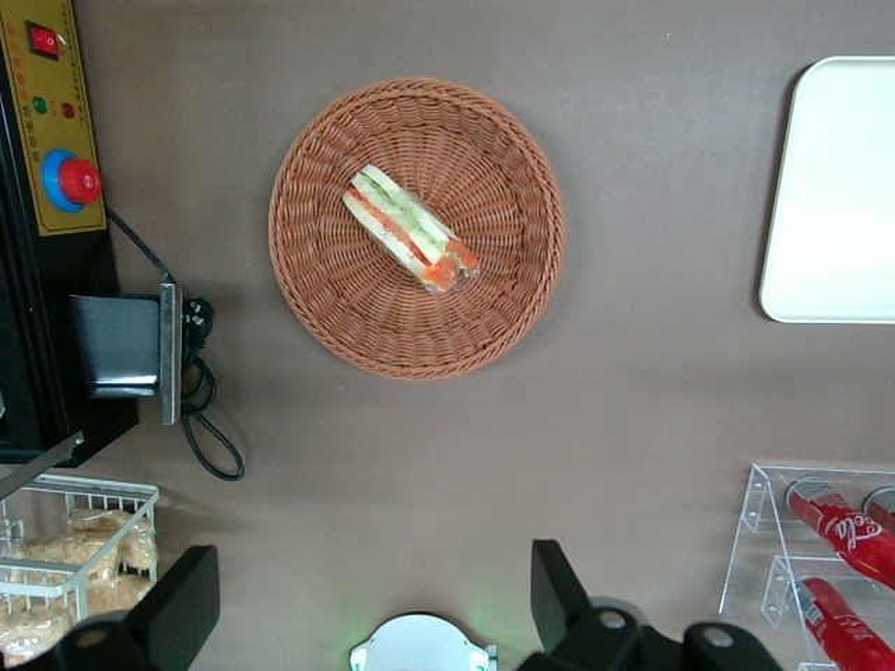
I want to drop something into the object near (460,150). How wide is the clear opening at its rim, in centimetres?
Around 27 cm
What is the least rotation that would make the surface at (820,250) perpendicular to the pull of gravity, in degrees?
Around 0°
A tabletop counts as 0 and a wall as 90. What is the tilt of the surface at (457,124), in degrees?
Around 48°
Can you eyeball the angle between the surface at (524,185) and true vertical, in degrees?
Around 35°
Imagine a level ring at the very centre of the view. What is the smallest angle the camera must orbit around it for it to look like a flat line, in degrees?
Around 77°
